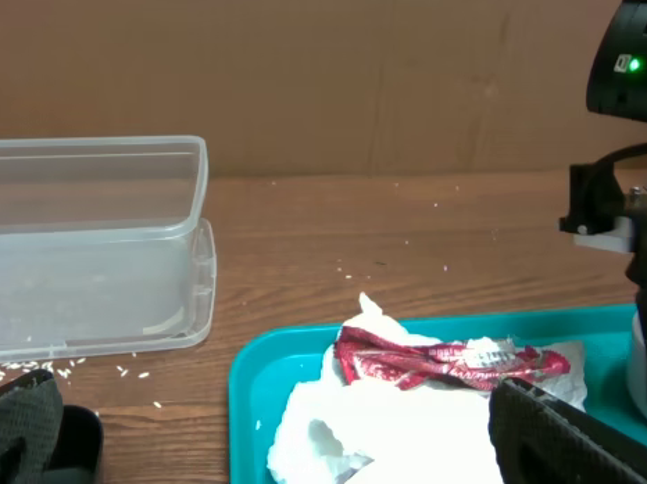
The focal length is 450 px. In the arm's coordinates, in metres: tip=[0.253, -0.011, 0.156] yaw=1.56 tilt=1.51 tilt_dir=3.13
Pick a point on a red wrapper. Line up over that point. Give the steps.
Red wrapper: pixel (370, 357)
Spot straight below the gripper: below the picture
Error right in the picture: about 0.063 m
Error up in the picture: about 0.151 m
Picture right, in the arm's axes = (cos(yaw), sin(yaw)) = (cos(1.56), sin(1.56)) = (0.011, 1.000)
Picture up, in the arm's axes = (-sin(yaw), cos(yaw)) = (-1.000, 0.011)
Move = error right * picture right + error up * picture up = 0.063 * (0.011, 1.000) + 0.151 * (-1.000, 0.011) = (-0.150, 0.065) m
Goal = tip + move = (0.253, -0.011) + (-0.150, 0.065) = (0.103, 0.054) m
Length of the move = sqrt((-0.150)^2 + 0.065^2) = 0.163 m
Lined up before the move (within 0.02 m)? 0.163 >= 0.02, so no
